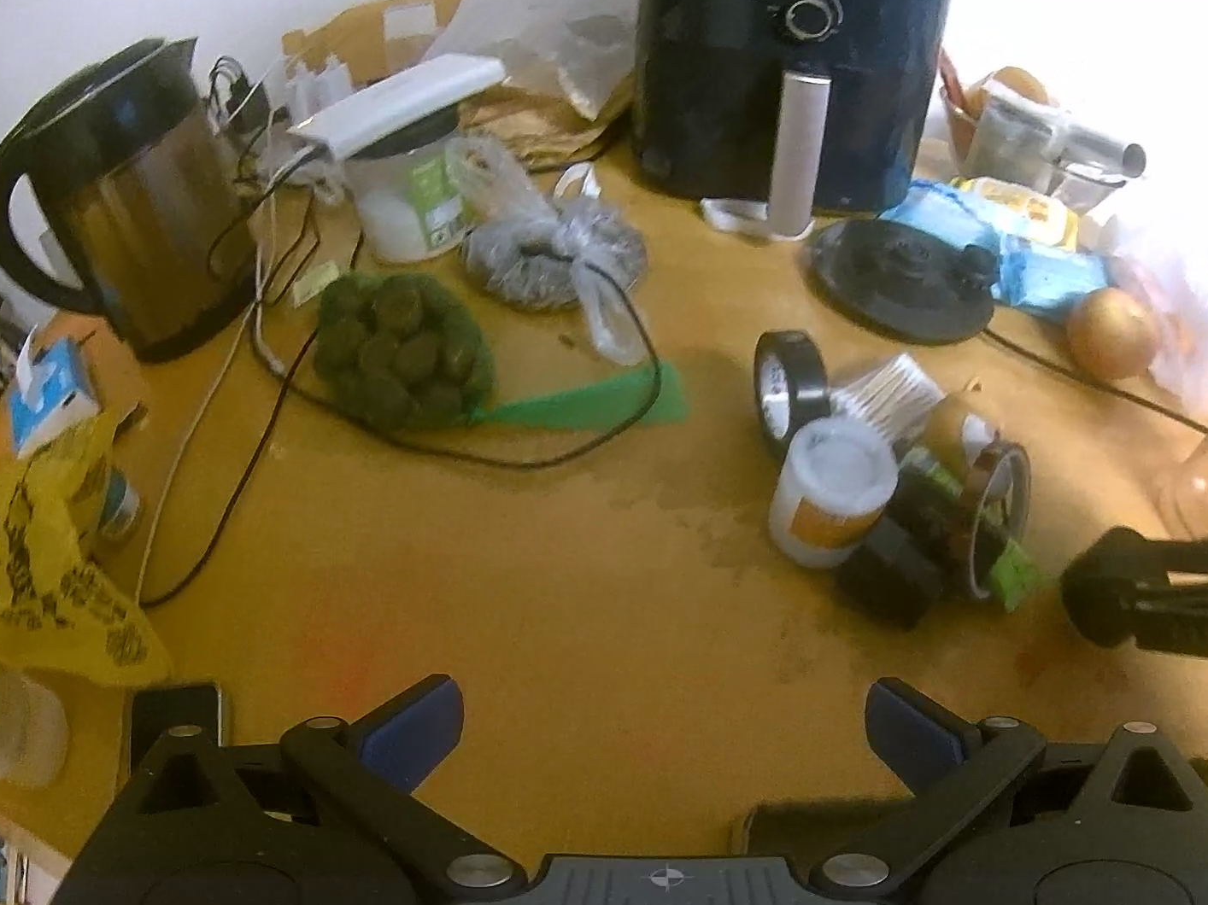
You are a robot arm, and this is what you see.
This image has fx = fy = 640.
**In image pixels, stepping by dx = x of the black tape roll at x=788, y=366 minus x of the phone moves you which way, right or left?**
right

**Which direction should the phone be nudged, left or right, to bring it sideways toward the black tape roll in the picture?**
right

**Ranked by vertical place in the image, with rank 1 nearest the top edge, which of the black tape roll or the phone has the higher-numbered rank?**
the phone

